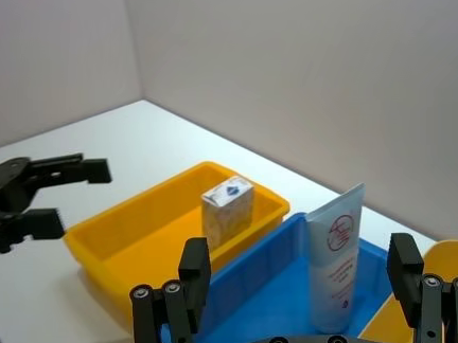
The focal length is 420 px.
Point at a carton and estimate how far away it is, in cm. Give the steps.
Position in the image: (228, 213)
Opposite edges: (203, 227), (254, 189)
Size in the image = sqrt((254 - 203)^2 + (227 - 189)^2) = 64 px
Actual size: about 8.4 cm
Distance = focal length * actual size / size in the image = 420 * 8.4 / 64 = 55.1 cm
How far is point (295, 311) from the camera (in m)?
0.507
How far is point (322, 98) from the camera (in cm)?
62.0
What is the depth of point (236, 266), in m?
0.473
